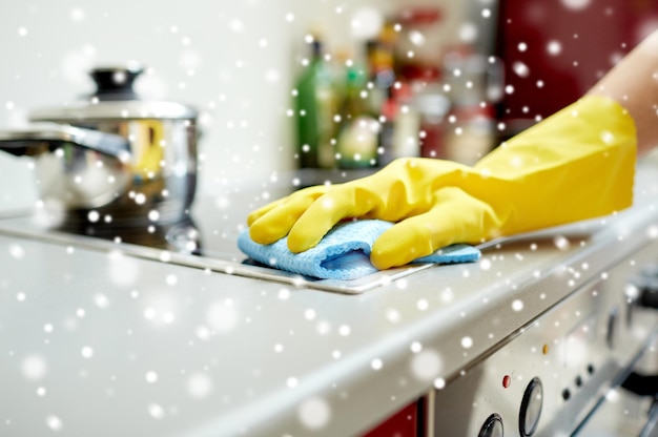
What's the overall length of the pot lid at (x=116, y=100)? 16.1 cm.
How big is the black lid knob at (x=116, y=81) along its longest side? 5.1 cm.
